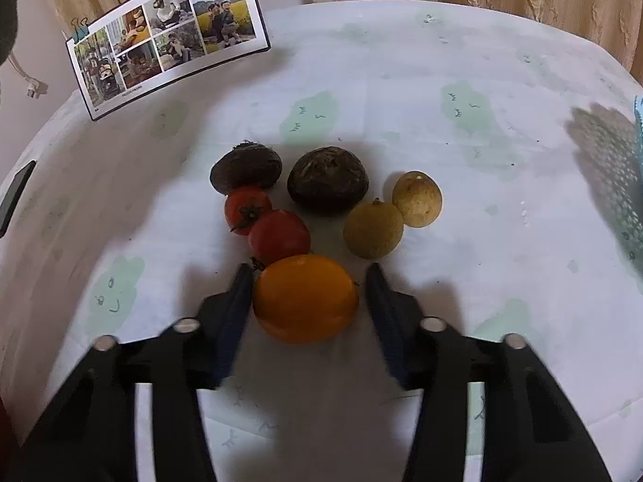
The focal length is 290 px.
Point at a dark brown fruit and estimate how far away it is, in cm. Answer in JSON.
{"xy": [327, 180], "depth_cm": 14.3}
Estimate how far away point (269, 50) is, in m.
0.33
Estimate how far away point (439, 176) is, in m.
0.15
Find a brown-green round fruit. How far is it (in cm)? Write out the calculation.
Location: (374, 227)
Opposite edges: (364, 257), (382, 202)
Size in the image = sqrt((382 - 364)^2 + (257 - 202)^2) = 58 px
Actual size: about 2.6 cm
Distance from the camera = focal length * actual size / size in the image = 290 * 2.6 / 58 = 13.0 cm
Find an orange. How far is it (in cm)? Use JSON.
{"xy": [303, 296], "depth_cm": 9.9}
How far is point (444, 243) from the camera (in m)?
0.13
